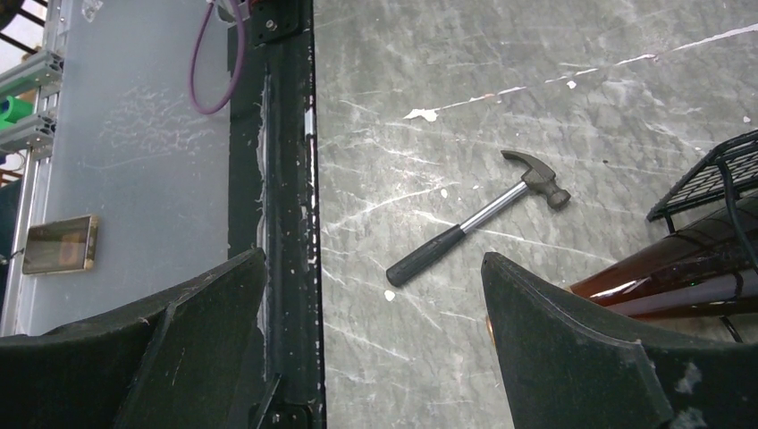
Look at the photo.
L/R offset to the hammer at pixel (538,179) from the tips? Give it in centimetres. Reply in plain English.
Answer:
The left-right offset of the hammer at pixel (538,179) with respect to the end effector is 12.8 centimetres right.
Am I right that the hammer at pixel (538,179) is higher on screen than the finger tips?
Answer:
Yes.
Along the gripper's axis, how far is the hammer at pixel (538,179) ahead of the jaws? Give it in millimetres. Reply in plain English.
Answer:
The approach-axis offset between the TCP and the hammer at pixel (538,179) is 140 millimetres.
